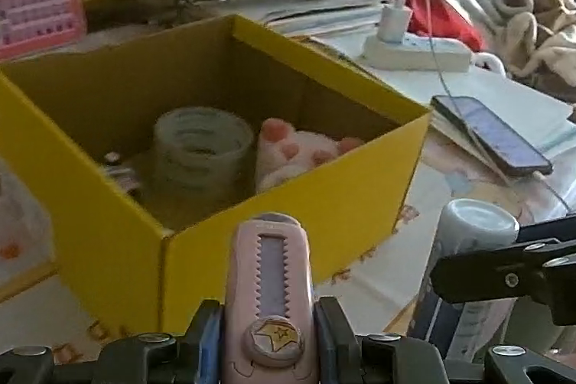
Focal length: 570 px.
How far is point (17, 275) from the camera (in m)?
0.36
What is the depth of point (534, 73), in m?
1.71
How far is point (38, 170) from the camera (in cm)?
34.0
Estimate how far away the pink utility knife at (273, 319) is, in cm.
12.2
